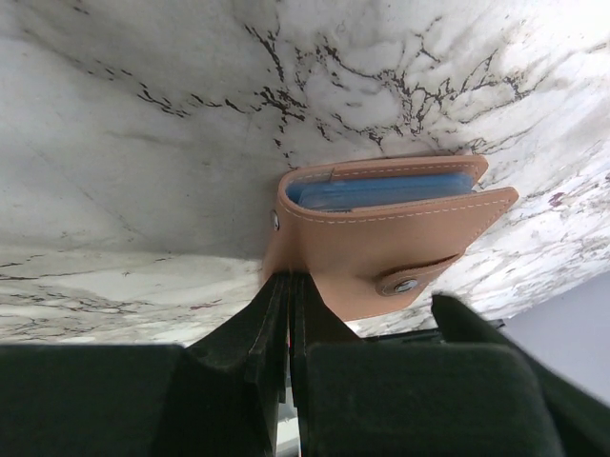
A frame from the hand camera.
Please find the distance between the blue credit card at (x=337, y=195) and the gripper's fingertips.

The blue credit card at (x=337, y=195) sits 4.8 centimetres from the gripper's fingertips.

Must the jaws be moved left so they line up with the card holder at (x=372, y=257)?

no

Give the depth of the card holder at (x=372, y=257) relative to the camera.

The card holder at (x=372, y=257) has a depth from the camera of 13.3 centimetres.

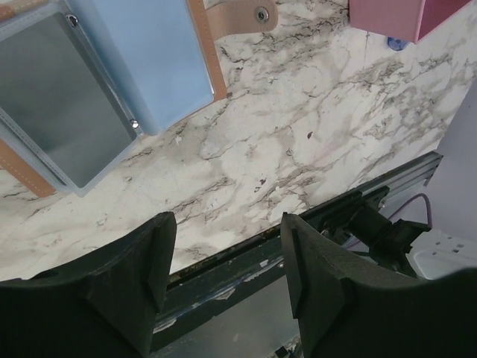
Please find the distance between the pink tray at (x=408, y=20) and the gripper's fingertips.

The pink tray at (x=408, y=20) sits 21.8 centimetres from the gripper's fingertips.

